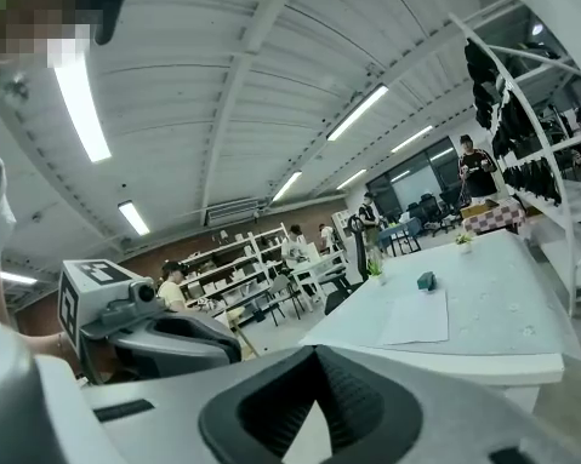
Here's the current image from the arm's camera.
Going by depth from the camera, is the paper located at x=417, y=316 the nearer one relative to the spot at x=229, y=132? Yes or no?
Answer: Yes.
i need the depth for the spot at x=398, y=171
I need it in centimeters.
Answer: 490.5 cm.
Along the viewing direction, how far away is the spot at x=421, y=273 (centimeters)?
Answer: 57.9 cm.
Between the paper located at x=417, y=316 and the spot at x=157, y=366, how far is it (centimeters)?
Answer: 48.8 cm.
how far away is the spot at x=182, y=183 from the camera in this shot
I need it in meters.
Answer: 3.041 m.
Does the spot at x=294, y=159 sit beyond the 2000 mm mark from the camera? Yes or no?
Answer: Yes.
